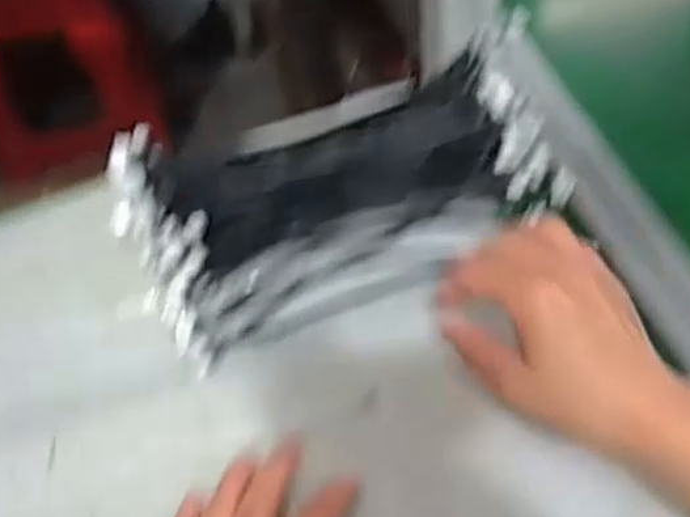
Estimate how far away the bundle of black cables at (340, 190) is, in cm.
51.9
